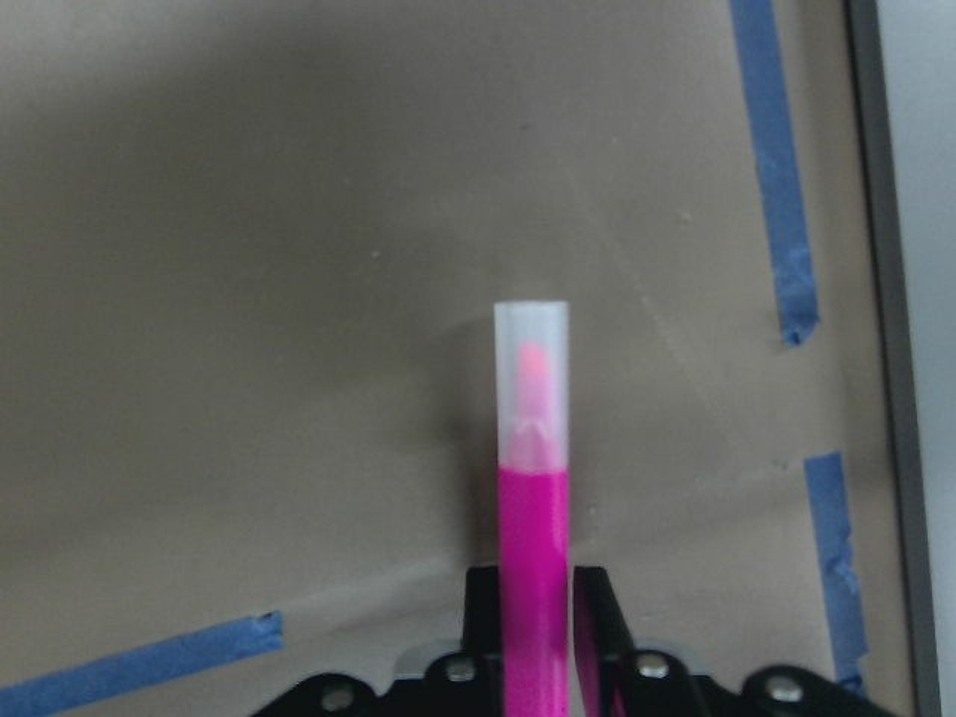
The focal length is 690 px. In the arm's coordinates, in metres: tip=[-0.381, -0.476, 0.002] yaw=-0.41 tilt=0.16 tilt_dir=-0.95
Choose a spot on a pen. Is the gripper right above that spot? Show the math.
Pen: at (532, 525)
Going straight down, the gripper lands at: (535, 608)
Gap right in the image ≈ -0.002 m
Gap up in the image ≈ 0.024 m
Image right, in the arm's axes = (cos(yaw), sin(yaw)) = (cos(-0.41), sin(-0.41)) = (0.917, -0.399)
Image up, in the arm's axes = (-sin(yaw), cos(yaw)) = (0.399, 0.917)
Move = gap right × image right + gap up × image up = -0.002 × (0.917, -0.399) + 0.024 × (0.399, 0.917) = (0.008, 0.023) m
New position = tip + move = (-0.381, -0.476) + (0.008, 0.023) = (-0.373, -0.453) m
Distance to move = √(0.008² + 0.023²) = 0.024 m
Lined up (within 0.02 m)? 0.024 ≥ 0.02, so no
